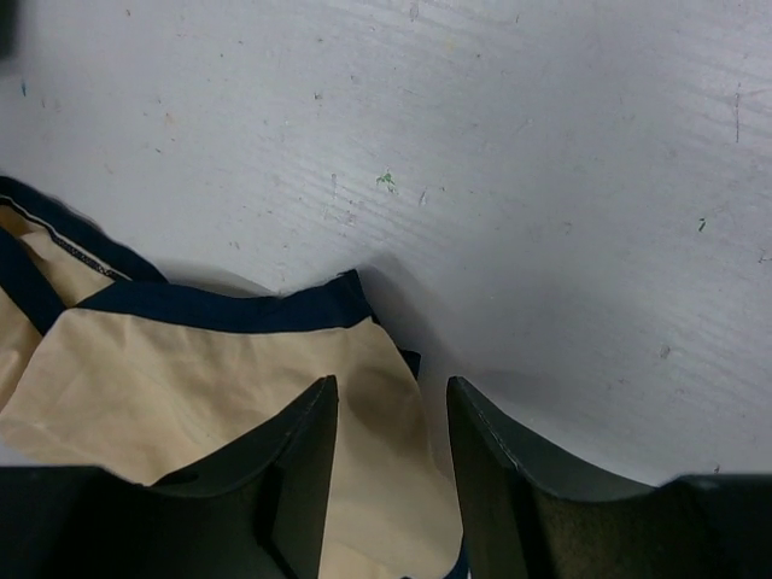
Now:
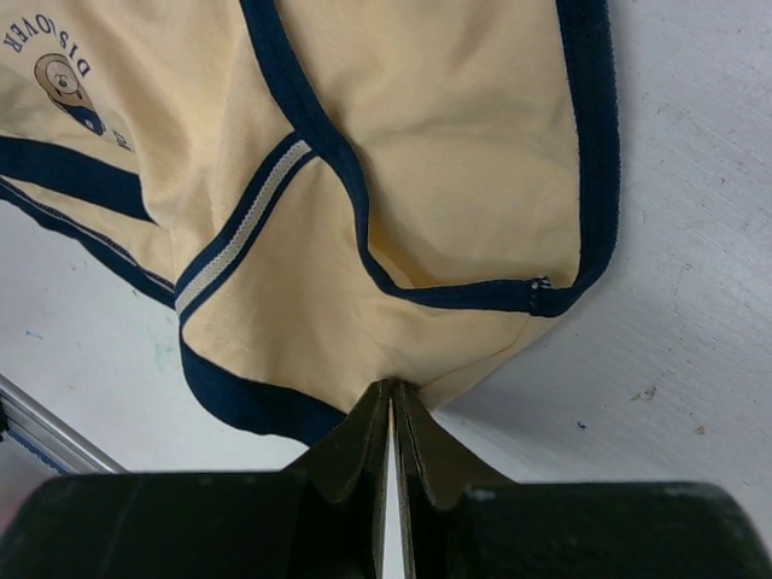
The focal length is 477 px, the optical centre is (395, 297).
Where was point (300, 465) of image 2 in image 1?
on the gripper
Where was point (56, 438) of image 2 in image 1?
out of view
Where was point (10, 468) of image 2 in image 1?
out of view
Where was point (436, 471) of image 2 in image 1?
on the gripper
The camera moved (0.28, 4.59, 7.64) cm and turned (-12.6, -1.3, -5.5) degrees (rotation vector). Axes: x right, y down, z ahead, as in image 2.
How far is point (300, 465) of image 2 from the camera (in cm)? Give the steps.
Match in image 1: it moves with the camera, so can't triangulate
Depth by eye ≈ 8.1 cm
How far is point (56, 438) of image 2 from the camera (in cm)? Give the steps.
Match in image 1: out of view, so can't triangulate
Depth by eye ≈ 32.7 cm
